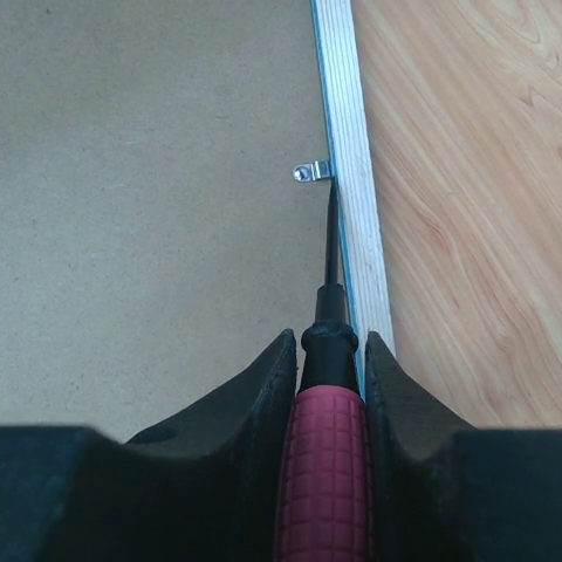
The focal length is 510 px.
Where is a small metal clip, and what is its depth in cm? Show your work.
Position in the image: (309, 172)
Opposite edges: (293, 175), (331, 168)
Size in the image = sqrt((331 - 293)**2 + (175 - 168)**2) = 39 px
Actual size ~ 1.7 cm
Depth = focal length * actual size / size in the image = 510 * 1.7 / 39 = 22.2 cm
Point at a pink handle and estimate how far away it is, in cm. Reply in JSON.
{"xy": [323, 509], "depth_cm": 9.7}
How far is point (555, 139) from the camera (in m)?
0.25
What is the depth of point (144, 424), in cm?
19.2
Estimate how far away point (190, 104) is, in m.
0.21
